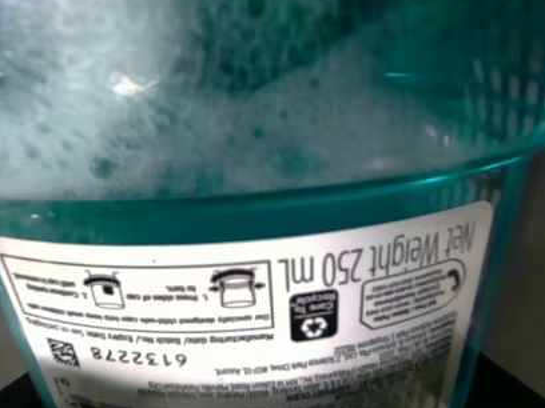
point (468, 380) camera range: 6.6 cm.
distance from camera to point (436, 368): 6.1 cm.
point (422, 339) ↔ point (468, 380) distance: 1.6 cm.
